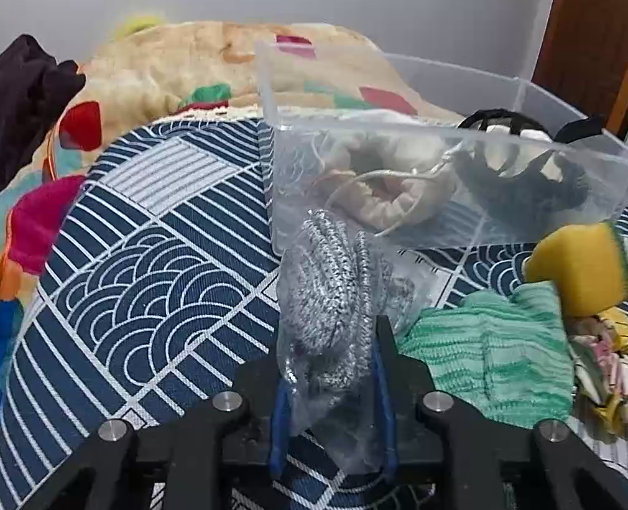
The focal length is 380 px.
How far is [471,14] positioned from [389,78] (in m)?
1.83

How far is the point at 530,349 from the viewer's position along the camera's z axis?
4.47 inches

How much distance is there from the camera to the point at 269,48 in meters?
0.25

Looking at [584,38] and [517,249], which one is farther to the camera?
[584,38]

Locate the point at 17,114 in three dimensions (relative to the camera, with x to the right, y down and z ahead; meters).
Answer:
(-0.484, -0.215, 0.447)

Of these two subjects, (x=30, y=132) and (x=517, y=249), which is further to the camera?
(x=30, y=132)

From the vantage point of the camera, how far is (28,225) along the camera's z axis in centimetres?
35.9

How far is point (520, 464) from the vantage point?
0.06 meters

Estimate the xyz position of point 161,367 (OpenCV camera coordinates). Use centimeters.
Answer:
(-5.8, 4.3, 13.4)

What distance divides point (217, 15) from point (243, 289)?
4.823 feet

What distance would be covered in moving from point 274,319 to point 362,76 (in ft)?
0.71

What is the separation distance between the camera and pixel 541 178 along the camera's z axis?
17.8cm

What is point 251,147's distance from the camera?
0.27m

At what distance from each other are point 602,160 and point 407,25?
171.4 cm

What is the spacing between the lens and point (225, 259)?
18.0 centimetres

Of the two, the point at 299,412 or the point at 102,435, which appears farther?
the point at 299,412

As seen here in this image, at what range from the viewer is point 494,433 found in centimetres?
7.1

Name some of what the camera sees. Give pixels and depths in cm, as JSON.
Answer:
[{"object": "steel wool scrubber", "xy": [330, 291], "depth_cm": 11.1}, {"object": "patterned bedspread", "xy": [135, 279], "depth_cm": 16.3}]
